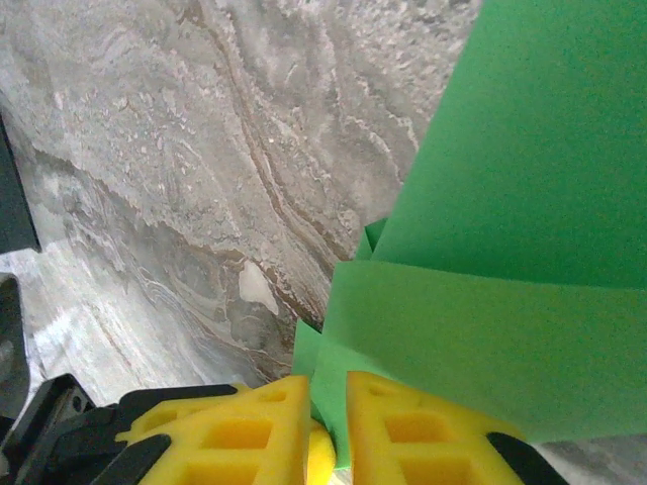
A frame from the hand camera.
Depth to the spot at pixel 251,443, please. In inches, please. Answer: 2.8 inches
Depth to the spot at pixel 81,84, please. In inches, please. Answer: 7.7 inches
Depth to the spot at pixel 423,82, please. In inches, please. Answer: 3.1 inches
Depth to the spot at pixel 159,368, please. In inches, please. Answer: 9.3 inches
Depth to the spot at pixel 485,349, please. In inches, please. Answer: 2.9 inches
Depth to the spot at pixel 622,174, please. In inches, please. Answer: 2.4 inches
